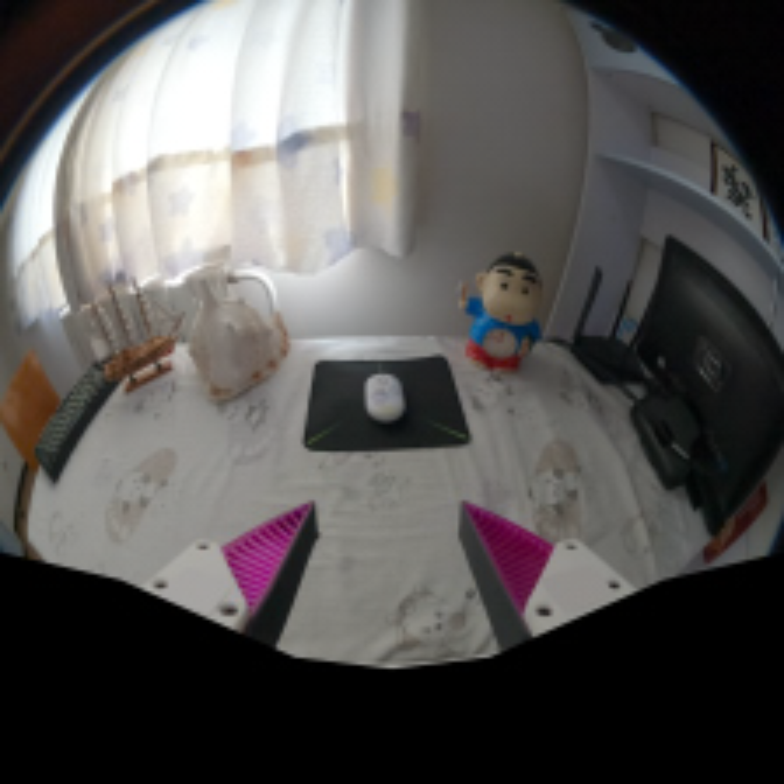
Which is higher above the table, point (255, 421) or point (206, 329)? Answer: Point (206, 329)
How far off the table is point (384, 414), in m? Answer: 0.021 m
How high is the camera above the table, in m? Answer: 0.362 m
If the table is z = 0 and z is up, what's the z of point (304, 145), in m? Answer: 0.397 m
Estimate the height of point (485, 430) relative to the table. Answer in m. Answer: 0.000 m
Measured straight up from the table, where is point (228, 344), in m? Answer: 0.098 m
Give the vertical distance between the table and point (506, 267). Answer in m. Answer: 0.206 m
